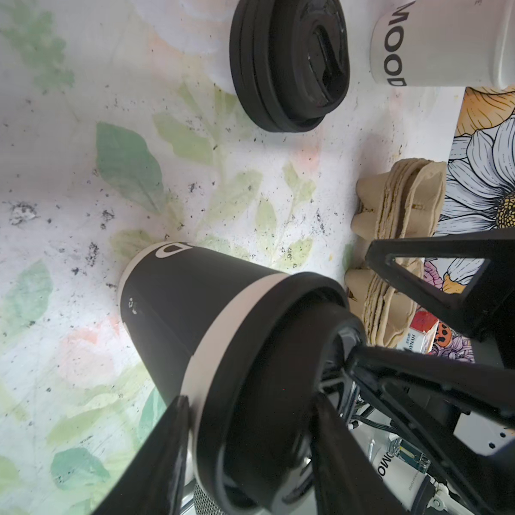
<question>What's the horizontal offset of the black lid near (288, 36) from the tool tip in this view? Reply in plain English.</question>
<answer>For the fingers to line up with the black lid near (288, 36), the hand should shift 21 mm to the right.</answer>
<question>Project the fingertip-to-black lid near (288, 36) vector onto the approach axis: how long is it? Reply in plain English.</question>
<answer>The forward distance from the fingertips along the approach axis to the black lid near (288, 36) is 138 mm.</answer>
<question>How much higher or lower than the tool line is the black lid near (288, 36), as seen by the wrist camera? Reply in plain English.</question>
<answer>Viewed through the wrist-mounted camera, the black lid near (288, 36) is displaced vertically from the gripper's boresight by 115 mm up.</answer>
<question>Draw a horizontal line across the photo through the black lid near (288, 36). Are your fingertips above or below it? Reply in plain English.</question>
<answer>In the photo, the fingertips are below the black lid near (288, 36).</answer>
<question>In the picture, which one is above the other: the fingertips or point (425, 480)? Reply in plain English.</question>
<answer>In the picture, the fingertips are above point (425, 480).</answer>
